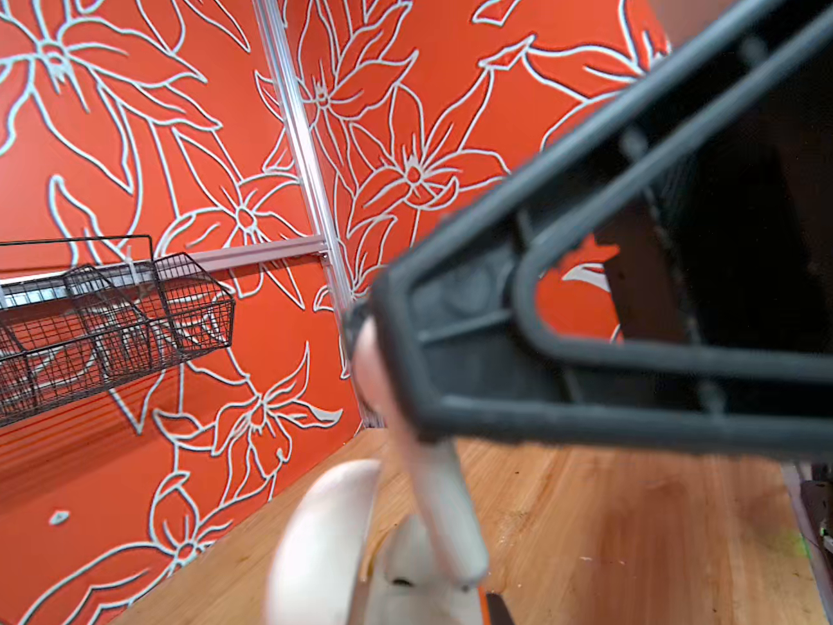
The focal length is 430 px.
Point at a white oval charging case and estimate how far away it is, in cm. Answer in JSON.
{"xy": [312, 577], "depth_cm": 6.7}
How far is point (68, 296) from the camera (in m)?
0.53
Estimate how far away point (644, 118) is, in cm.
4.5
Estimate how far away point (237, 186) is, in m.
0.78
